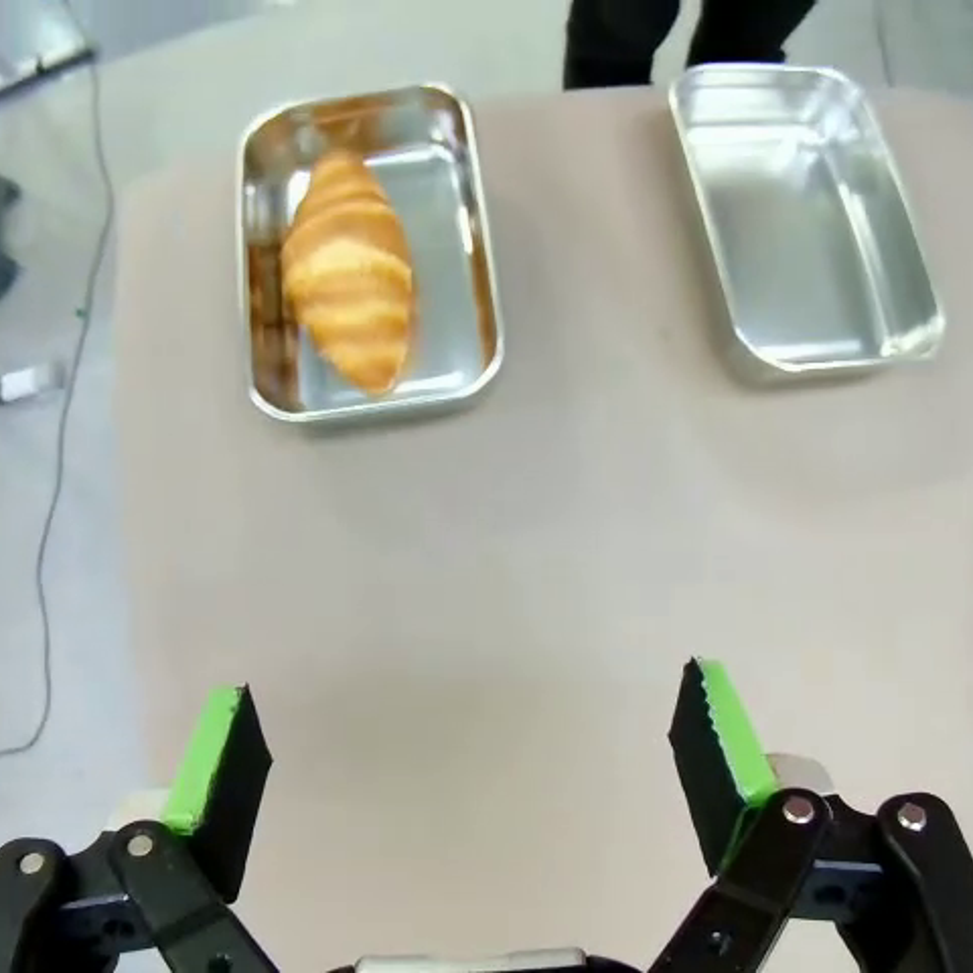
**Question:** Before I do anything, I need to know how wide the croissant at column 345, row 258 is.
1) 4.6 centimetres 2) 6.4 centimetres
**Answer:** 2

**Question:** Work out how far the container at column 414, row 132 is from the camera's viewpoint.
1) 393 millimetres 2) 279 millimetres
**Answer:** 1

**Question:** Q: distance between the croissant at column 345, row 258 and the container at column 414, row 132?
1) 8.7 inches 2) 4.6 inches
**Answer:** 2

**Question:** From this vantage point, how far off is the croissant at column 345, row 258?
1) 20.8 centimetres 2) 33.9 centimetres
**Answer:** 2

